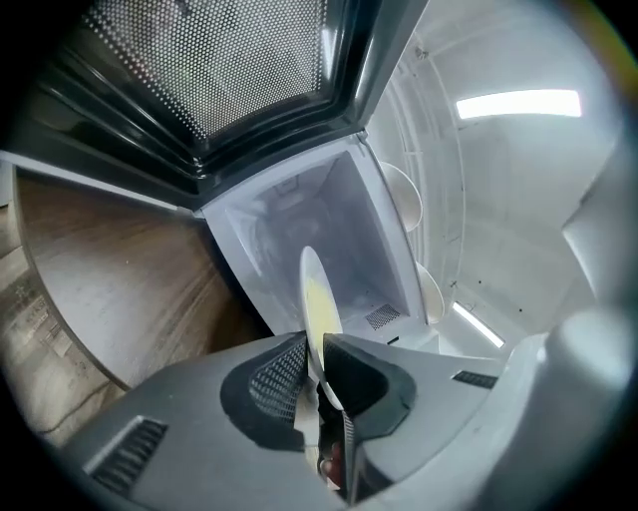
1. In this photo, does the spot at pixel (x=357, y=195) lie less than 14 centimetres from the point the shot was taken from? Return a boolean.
false
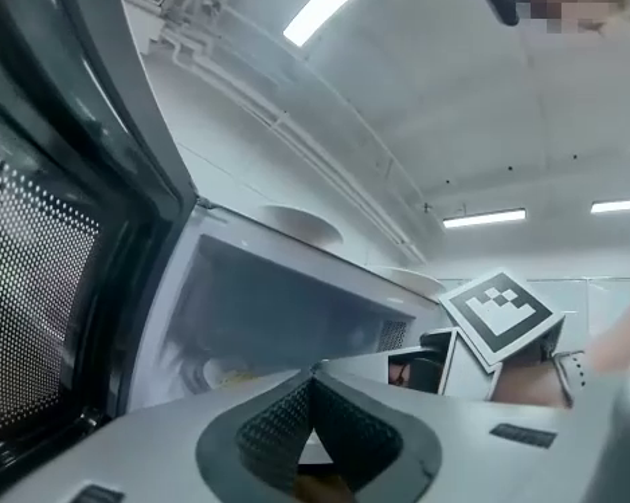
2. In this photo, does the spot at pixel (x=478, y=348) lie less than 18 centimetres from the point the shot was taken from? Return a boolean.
true
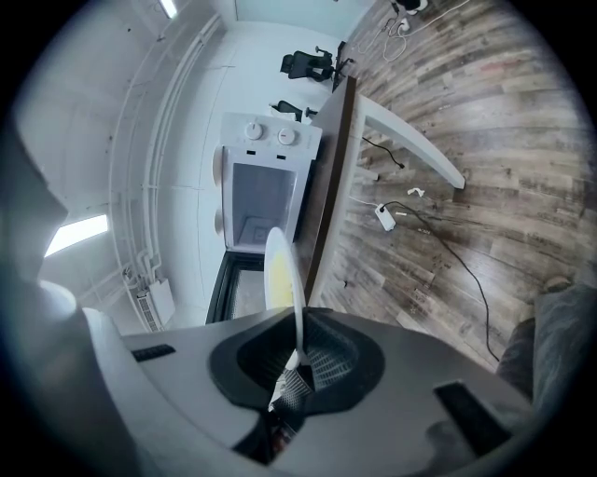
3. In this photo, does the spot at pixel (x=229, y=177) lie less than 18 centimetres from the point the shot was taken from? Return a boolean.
false
